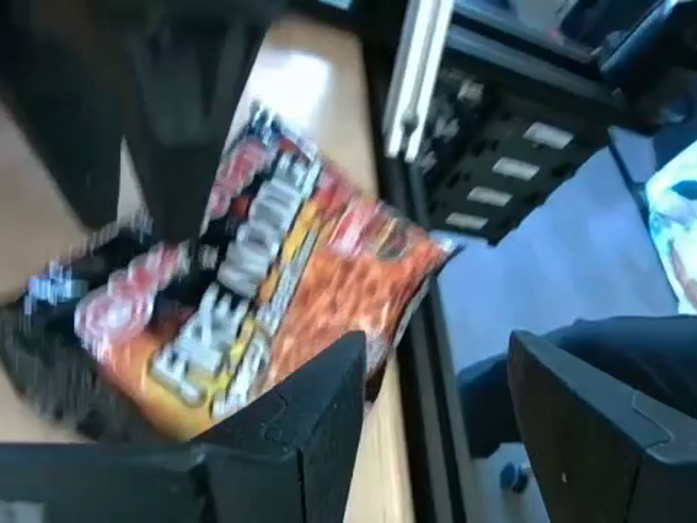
> Which side of the fingers is the red beef ramen packet seen at (202, 317) on, and how far over?
0.07 meters left
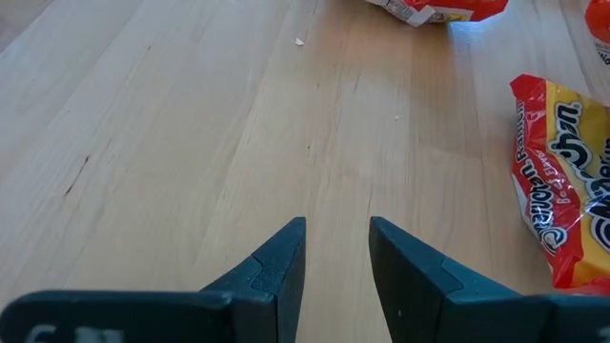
> Which side of the fingers is the red-and-yellow packet seen at (562, 146) on, and how far over?
0.13 meters right
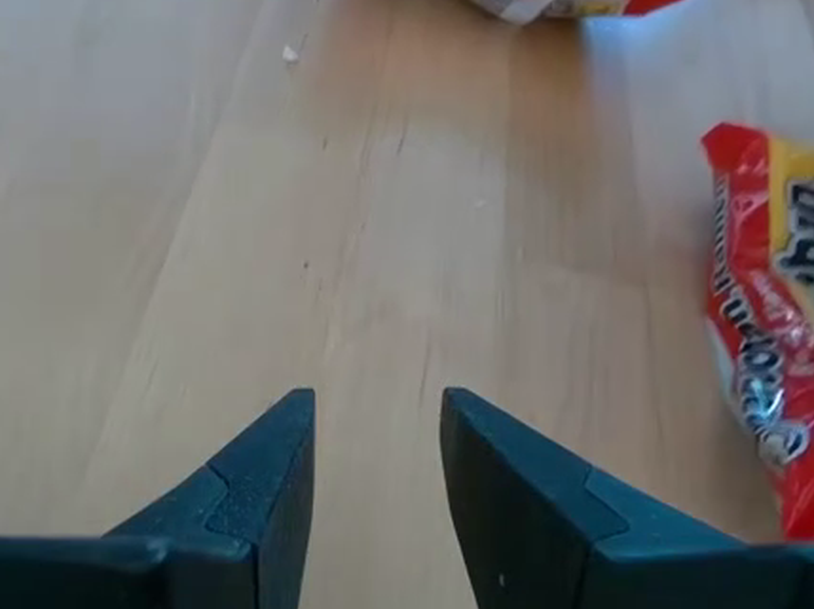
> Which side of the fingers is the red-and-yellow packet seen at (813, 310) on, and how far over?
0.12 meters right
